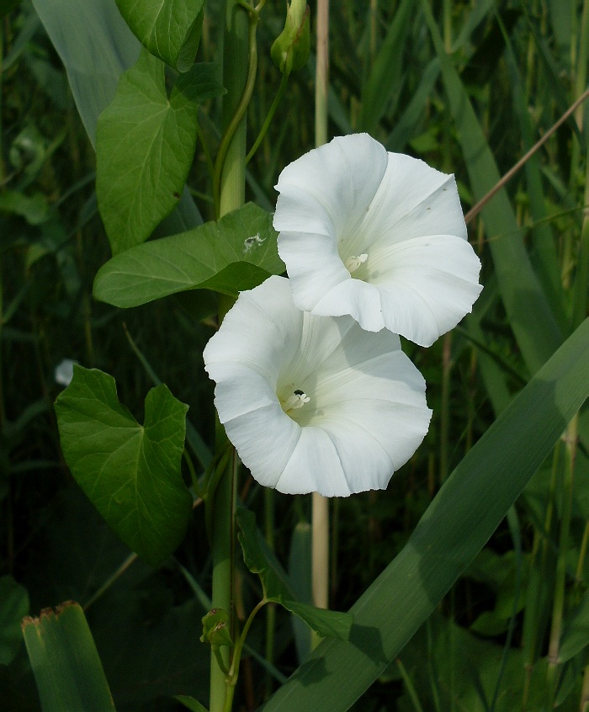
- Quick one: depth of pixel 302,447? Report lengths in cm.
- 27.3 cm
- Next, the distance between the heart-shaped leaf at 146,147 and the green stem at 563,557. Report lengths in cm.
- 19.7 cm
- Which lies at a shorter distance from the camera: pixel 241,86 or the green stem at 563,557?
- pixel 241,86
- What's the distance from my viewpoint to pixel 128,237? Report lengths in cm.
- 31.2 cm
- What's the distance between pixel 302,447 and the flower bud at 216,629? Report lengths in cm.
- 5.8 cm
